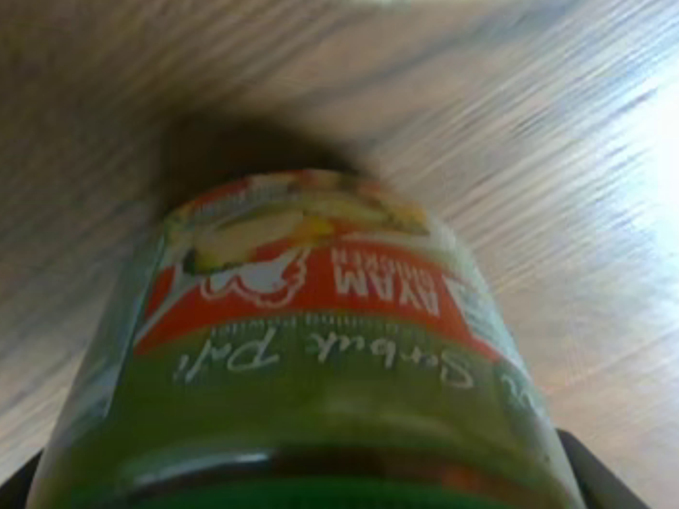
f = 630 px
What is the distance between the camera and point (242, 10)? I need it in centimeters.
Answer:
Its depth is about 10.1 cm.
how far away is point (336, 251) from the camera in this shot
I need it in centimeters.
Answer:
It's about 8.2 cm away.
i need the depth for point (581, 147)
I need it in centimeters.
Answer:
About 11.6 cm from the camera.
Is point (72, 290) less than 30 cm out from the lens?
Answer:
yes
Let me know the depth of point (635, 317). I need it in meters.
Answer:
Around 0.135 m.
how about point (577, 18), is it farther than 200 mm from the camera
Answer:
no
